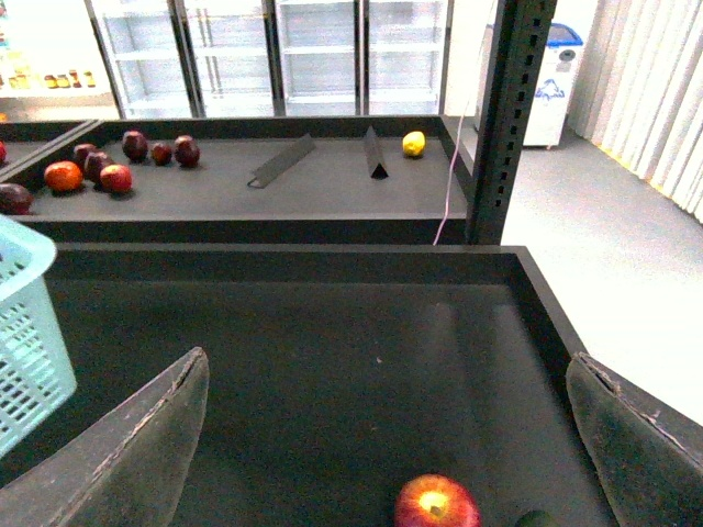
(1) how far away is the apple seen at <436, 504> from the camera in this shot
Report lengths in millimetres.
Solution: ~406 mm.
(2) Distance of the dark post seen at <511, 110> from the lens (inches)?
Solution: ~26.0 in.
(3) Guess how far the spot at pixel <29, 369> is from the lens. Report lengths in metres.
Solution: ~0.434 m.
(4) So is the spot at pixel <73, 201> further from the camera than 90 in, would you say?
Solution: No.
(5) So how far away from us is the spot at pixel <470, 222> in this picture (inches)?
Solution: ~32.1 in.
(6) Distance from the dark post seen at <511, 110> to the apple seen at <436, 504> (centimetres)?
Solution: ~55.2 cm.
